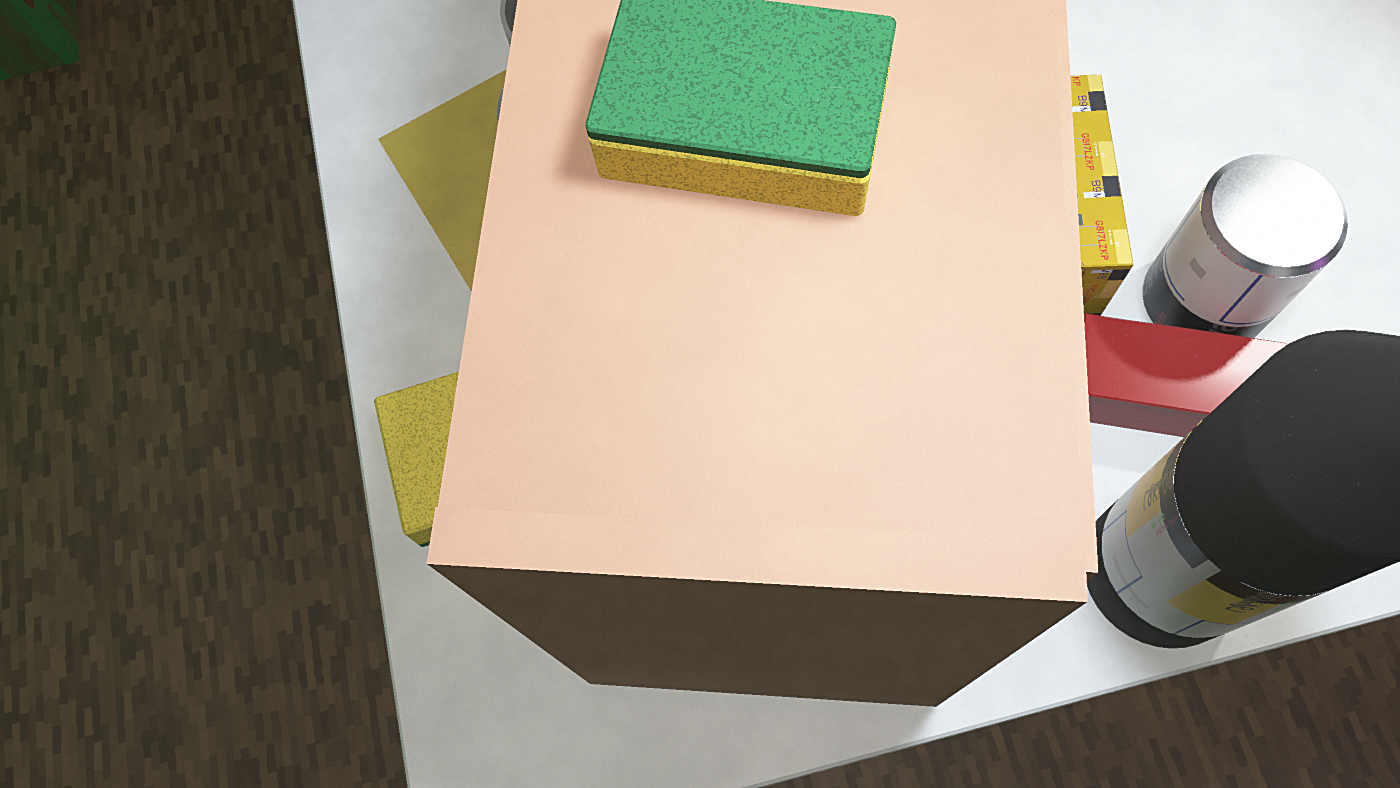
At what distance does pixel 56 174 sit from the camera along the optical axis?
1.753 m

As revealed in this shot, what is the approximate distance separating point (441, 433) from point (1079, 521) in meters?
0.418

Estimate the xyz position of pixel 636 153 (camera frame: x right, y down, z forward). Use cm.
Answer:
(-2.0, -7.6, 35.3)

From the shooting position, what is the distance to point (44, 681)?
4.812ft

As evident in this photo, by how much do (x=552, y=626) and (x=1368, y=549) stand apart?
0.979ft

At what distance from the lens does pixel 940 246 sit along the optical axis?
1.173 ft

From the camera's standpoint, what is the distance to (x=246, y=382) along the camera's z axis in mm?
1604

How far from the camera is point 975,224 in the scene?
360mm

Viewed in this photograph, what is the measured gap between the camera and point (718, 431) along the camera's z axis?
34.0 cm

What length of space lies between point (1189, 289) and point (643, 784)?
1.339 feet

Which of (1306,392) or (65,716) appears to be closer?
(1306,392)

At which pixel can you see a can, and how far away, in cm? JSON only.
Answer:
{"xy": [1246, 247], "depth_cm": 57.7}

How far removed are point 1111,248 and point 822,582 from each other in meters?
0.370

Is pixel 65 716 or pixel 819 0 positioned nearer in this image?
pixel 819 0

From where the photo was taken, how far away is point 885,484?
1.085ft

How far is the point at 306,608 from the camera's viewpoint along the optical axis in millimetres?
1480

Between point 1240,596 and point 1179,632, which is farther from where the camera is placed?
point 1179,632

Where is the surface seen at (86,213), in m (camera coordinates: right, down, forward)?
(-0.949, -0.279, 1.723)
